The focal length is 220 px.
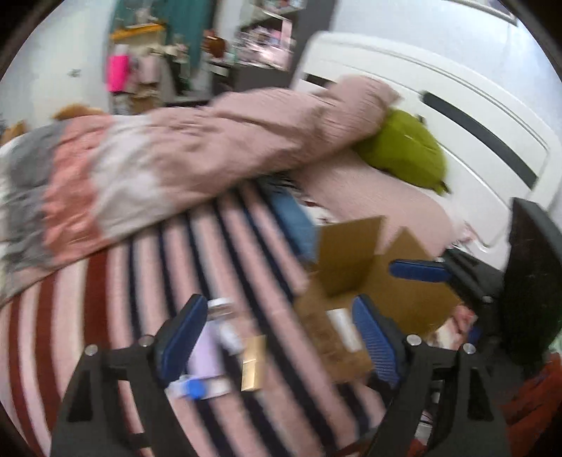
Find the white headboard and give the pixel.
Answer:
(456, 105)

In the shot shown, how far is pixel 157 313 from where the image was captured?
300mm

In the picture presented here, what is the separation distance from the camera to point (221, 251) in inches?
16.40

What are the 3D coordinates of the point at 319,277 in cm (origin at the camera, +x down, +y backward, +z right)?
(5.7, -30.8, 5.8)

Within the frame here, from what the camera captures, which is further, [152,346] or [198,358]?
[198,358]

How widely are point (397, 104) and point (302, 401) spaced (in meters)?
0.98

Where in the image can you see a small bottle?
[230,339]

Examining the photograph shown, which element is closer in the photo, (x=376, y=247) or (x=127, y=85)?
(x=376, y=247)

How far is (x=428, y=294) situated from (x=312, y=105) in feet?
1.41

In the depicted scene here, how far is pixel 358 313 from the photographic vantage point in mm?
109

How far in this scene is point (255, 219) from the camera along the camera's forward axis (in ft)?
1.62

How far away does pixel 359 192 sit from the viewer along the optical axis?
1.690 feet

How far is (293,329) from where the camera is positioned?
0.34 metres

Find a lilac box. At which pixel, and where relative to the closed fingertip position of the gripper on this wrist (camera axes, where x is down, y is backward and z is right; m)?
(206, 351), offset (0.124, -0.130, -0.103)

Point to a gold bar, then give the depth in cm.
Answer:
[253, 362], 28.3 cm

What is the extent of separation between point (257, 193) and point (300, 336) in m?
0.38

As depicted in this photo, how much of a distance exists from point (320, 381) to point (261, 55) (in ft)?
5.59

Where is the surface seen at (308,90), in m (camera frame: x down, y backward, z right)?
(-0.890, -1.074, 0.176)

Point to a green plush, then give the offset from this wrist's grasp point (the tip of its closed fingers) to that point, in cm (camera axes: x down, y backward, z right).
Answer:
[404, 151], offset (-29.3, -39.6, 37.2)

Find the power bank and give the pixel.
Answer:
(343, 326)

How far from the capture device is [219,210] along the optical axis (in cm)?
49.7

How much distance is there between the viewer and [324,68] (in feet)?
3.02

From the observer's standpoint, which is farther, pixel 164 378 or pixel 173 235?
pixel 173 235
